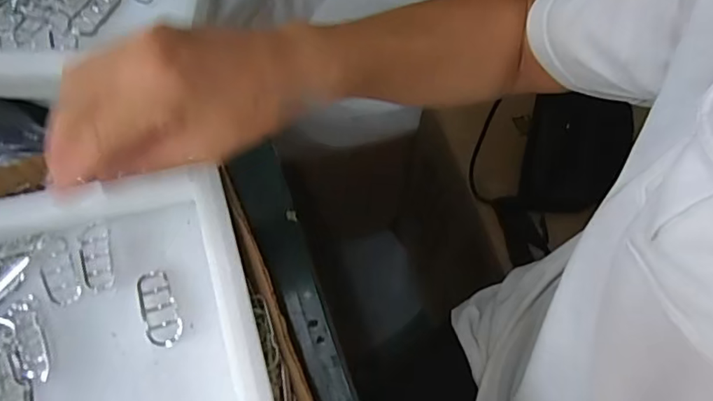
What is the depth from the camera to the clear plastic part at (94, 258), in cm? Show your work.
Edges: (93, 224), (99, 292)
Actual span across the view: about 4.7 cm
Span in pixels = sqrt((99 - 93)^2 + (292 - 224)^2) = 68 px
Focal length: about 510 px
Distance = focal length * actual span / span in pixels = 510 * 4.7 / 68 = 35.2 cm
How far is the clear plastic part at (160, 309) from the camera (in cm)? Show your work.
Edges: (151, 271), (168, 348)
Actual span across the view: about 5.2 cm
Span in pixels = sqrt((168 - 151)^2 + (348 - 271)^2) = 79 px
Distance = focal length * actual span / span in pixels = 510 * 5.2 / 79 = 33.6 cm
